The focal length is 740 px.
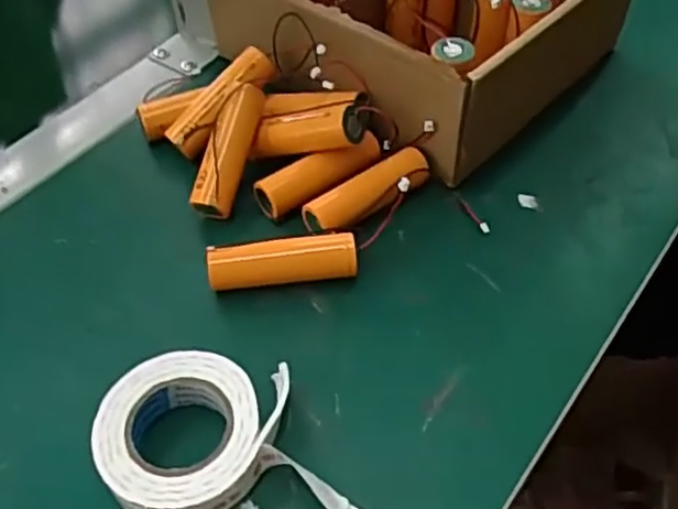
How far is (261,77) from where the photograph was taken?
415mm

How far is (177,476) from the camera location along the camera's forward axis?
284 mm

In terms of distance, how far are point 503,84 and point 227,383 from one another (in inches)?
8.07

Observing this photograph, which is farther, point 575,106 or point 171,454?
point 575,106

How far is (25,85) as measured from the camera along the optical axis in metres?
0.895

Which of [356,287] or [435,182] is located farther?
[435,182]

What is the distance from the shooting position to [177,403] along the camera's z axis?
1.055ft

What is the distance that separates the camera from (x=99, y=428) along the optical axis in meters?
0.295

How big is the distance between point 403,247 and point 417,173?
0.043m

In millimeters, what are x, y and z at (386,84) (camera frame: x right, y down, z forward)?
(25, -90, 388)

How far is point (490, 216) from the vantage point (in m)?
0.392

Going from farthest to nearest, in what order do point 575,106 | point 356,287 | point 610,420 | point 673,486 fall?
point 610,420 > point 673,486 > point 575,106 > point 356,287

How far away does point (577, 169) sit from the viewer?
412mm

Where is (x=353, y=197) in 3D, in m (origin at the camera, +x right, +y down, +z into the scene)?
(0.008, -0.029, 0.375)

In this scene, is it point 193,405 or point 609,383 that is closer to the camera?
point 193,405

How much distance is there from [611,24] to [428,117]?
167 millimetres

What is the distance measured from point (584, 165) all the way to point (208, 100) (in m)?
0.214

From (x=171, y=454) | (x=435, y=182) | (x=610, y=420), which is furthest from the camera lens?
(x=610, y=420)

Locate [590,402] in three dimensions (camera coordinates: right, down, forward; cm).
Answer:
(32.8, 19.3, 95.8)

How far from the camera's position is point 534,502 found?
84.4cm

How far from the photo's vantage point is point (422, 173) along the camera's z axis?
39.6 cm

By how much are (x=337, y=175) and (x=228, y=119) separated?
6.5 cm

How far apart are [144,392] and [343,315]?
0.328ft
